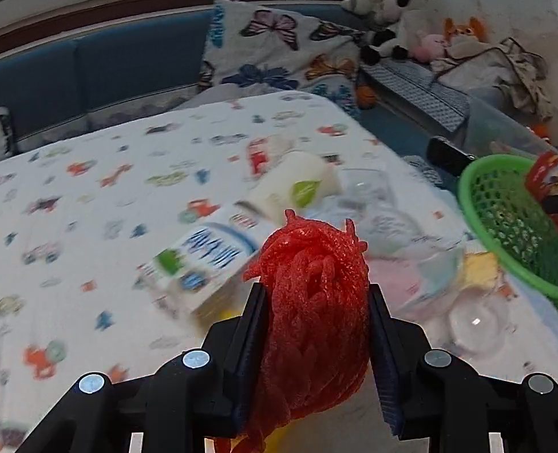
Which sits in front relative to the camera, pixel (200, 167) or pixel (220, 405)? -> pixel (220, 405)
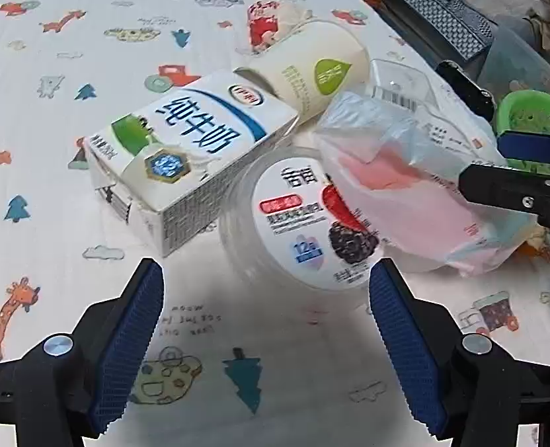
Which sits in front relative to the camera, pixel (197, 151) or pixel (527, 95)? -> pixel (197, 151)
